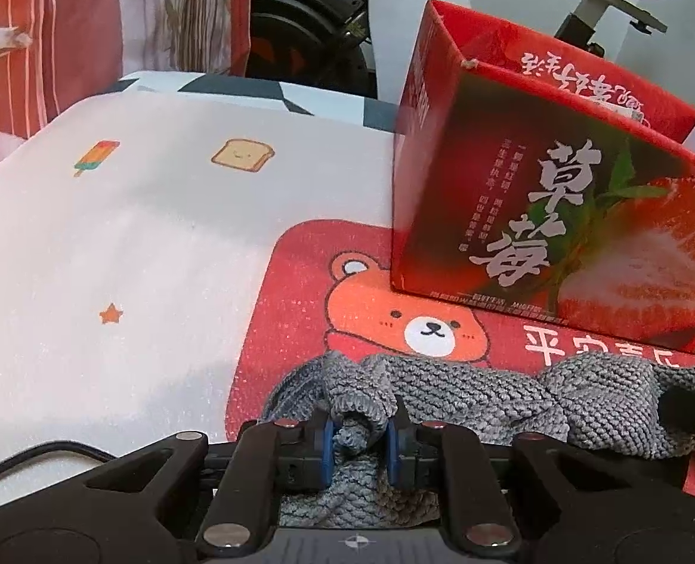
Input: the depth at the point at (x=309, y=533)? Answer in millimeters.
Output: Roughly 58 mm from the viewpoint.
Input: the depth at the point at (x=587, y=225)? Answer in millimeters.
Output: Roughly 194 mm from the viewpoint.
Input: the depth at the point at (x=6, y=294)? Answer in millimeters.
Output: Roughly 190 mm from the viewpoint.
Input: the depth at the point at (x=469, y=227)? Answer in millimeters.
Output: Roughly 206 mm from the viewpoint.
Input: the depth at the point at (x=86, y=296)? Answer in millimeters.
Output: Roughly 202 mm from the viewpoint.
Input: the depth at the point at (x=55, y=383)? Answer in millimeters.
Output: Roughly 165 mm from the viewpoint.
